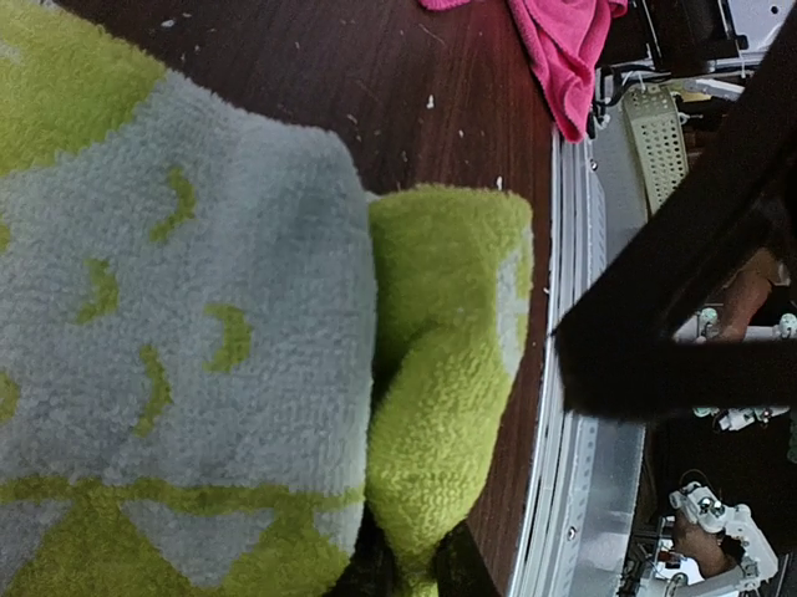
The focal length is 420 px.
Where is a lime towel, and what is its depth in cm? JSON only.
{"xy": [452, 248], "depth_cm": 7.2}
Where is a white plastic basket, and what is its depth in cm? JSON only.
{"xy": [649, 106], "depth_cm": 53.0}
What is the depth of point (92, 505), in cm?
4.1
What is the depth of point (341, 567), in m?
0.06
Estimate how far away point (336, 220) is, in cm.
6.4
